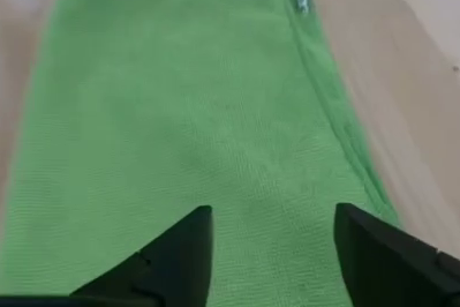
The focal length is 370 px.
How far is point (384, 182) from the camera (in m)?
0.196
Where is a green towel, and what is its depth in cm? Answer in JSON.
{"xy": [190, 114], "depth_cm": 22.9}
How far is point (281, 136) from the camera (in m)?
0.216
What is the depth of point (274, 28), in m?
0.271
